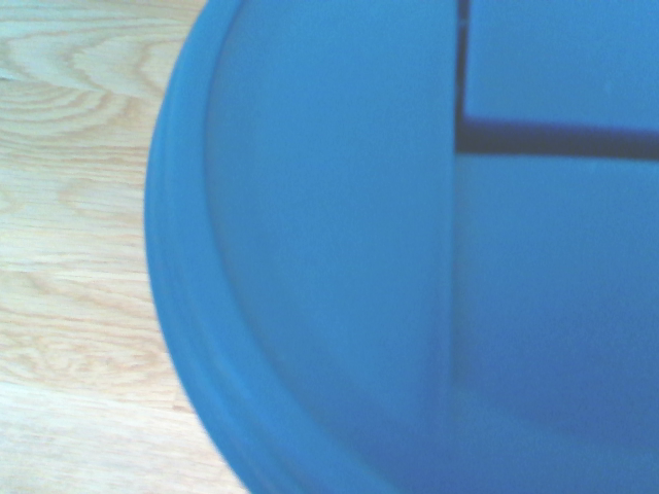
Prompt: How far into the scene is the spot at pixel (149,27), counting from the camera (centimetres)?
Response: ~35.5 centimetres

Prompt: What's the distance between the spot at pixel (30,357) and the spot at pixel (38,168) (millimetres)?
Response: ~98 millimetres

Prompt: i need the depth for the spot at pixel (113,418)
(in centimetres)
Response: ~28.9 centimetres

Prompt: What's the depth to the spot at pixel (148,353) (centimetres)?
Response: ~29.9 centimetres

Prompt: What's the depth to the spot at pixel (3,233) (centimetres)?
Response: ~31.7 centimetres

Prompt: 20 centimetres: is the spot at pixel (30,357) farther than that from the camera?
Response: yep

